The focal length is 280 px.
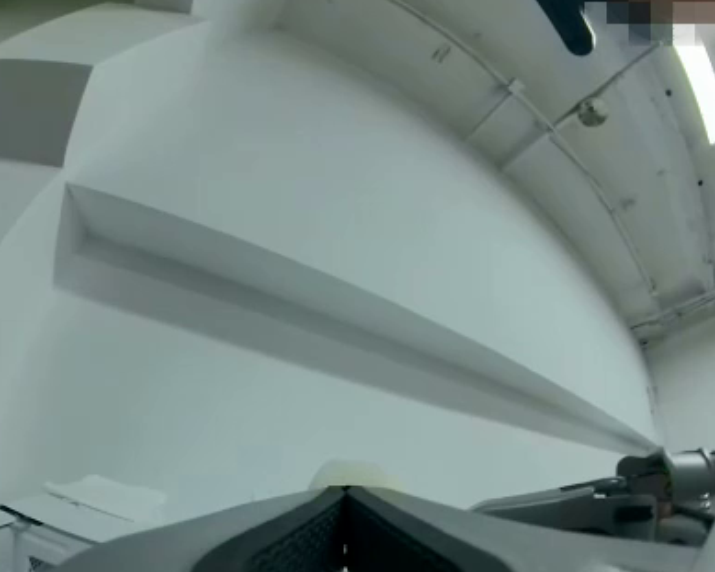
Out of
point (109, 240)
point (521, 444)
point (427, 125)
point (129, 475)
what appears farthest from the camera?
point (427, 125)

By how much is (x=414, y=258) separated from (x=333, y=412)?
1.522 feet

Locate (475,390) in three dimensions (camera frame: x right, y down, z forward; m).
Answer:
(0.416, 0.351, 0.876)

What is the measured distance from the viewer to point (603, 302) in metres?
2.21

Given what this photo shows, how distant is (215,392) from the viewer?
19.52 inches

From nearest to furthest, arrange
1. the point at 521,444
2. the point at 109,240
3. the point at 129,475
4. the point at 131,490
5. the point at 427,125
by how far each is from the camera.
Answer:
1. the point at 131,490
2. the point at 129,475
3. the point at 109,240
4. the point at 521,444
5. the point at 427,125

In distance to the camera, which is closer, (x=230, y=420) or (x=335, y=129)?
(x=230, y=420)

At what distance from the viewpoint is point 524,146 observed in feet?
5.80

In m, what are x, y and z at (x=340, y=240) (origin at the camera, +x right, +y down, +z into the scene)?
(-0.038, -0.108, 0.661)

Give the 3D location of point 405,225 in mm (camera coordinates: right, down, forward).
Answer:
(141, -183, 837)

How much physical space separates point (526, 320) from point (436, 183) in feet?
2.15

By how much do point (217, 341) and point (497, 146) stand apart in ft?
7.14

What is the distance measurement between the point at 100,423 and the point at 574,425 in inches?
77.01

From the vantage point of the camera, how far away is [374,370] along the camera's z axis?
714 mm

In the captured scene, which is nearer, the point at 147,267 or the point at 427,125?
the point at 147,267

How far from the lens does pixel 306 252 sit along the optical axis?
23.18 inches

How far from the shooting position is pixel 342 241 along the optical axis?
26.08 inches

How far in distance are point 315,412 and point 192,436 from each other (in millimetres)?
269

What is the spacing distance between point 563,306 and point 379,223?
1245mm

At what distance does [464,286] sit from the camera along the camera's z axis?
33.20 inches

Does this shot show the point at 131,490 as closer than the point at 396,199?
Yes

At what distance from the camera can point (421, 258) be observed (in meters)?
0.79

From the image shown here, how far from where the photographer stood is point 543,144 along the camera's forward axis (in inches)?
68.81
